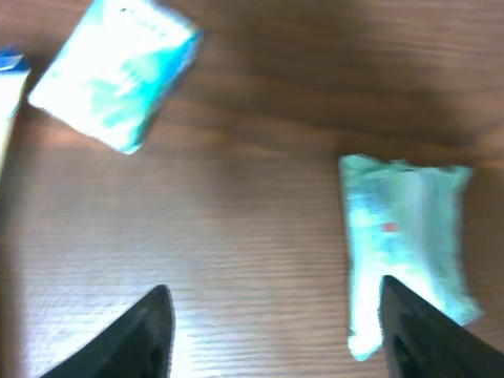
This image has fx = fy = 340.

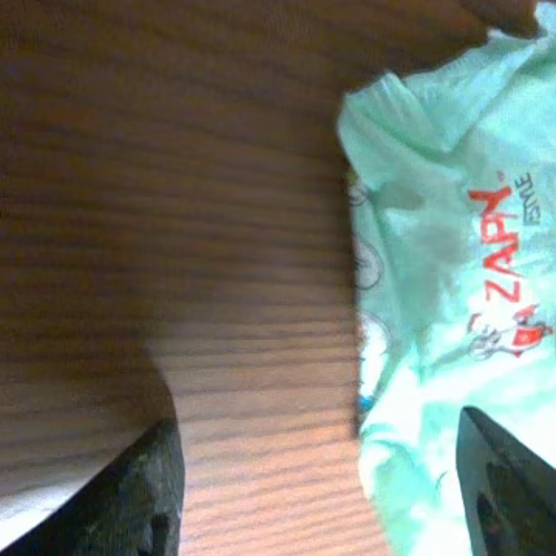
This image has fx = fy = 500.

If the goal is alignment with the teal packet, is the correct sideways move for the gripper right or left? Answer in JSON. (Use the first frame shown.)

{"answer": "left"}

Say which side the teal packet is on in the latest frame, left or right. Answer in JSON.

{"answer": "right"}

